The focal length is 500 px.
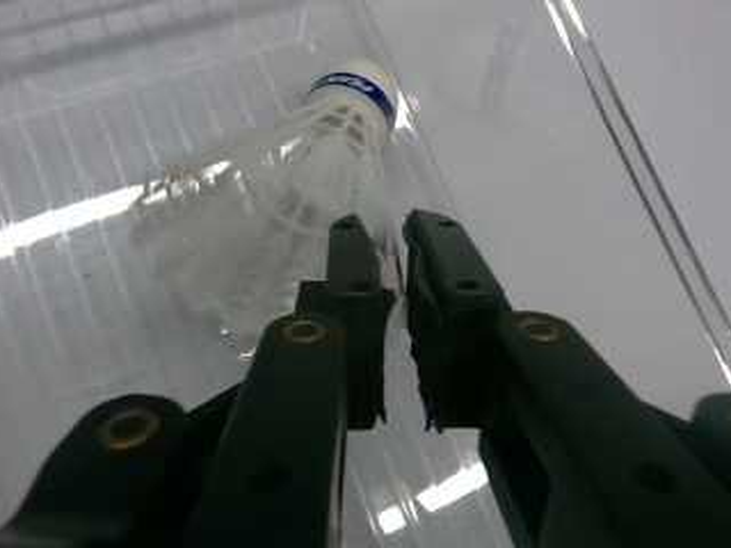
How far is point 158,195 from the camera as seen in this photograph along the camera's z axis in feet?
0.473

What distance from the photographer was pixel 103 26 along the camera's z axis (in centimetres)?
15.2

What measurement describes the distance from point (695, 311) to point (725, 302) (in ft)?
0.043

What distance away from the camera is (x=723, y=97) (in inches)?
7.60

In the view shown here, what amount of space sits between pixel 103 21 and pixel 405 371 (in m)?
0.143

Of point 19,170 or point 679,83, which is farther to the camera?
point 679,83

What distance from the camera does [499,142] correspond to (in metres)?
0.171

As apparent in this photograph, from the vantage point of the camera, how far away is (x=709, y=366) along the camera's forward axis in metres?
0.171

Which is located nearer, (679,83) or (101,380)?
(101,380)

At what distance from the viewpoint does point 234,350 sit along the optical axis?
0.140 meters

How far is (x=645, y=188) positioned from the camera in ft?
0.587

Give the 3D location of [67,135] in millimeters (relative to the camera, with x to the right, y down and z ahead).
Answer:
(-88, -41, 145)

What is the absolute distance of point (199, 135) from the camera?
0.152 meters

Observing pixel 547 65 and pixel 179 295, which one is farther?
pixel 547 65

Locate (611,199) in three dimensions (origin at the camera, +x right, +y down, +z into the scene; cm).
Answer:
(8.6, -2.6, 17.5)

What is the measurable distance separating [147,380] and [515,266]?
118 millimetres

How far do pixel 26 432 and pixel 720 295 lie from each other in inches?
8.82

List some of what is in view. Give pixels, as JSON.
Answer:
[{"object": "clear plastic tray", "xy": [44, 113]}, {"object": "white shuttlecock", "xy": [318, 147]}]
